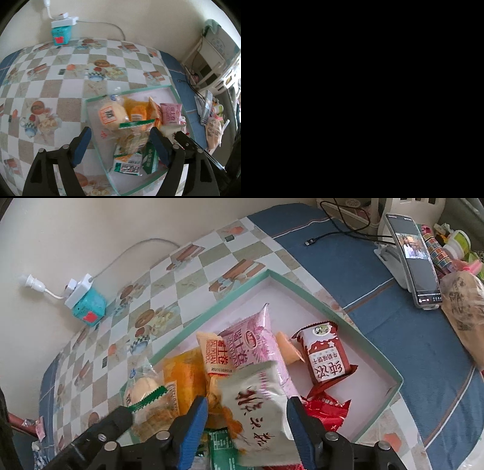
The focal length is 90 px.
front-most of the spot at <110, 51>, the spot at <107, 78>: the spot at <107, 78>
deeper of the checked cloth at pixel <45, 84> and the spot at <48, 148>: the checked cloth at pixel <45, 84>
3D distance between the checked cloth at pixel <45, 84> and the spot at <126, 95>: 243 mm
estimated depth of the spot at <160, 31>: 340 mm
